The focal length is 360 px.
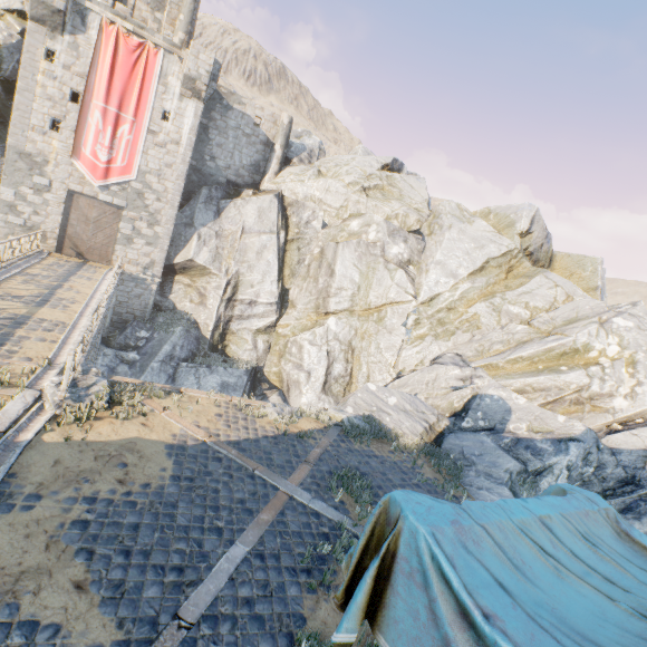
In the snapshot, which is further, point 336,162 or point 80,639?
point 336,162

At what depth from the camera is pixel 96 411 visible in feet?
26.1

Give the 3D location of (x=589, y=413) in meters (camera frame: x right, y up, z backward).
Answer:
(10.35, -3.47, -13.78)

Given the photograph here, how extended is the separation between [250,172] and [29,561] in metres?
28.0

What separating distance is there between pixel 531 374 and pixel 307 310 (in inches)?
558

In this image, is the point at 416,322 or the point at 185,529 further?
the point at 416,322

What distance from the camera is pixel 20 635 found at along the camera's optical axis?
4018mm

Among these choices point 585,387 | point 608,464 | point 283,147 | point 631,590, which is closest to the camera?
point 631,590

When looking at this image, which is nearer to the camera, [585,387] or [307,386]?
[585,387]

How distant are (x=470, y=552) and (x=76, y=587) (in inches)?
194

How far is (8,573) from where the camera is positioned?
456cm

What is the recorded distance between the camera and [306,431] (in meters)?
10.5

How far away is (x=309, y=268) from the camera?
26296 millimetres

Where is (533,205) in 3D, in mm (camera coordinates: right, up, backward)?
(13872, 7796, -23178)

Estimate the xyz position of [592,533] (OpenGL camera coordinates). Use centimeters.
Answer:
(283, -220, -374)

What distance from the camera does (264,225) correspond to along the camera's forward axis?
87.3 ft

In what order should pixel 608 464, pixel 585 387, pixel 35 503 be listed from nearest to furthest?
pixel 35 503 → pixel 608 464 → pixel 585 387

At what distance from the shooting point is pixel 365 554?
11.2 ft

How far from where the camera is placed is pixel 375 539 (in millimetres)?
3366

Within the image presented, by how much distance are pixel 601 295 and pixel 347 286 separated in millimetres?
17950

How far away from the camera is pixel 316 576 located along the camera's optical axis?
232 inches

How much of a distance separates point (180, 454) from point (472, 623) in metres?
6.83

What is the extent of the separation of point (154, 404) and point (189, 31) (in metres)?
28.6
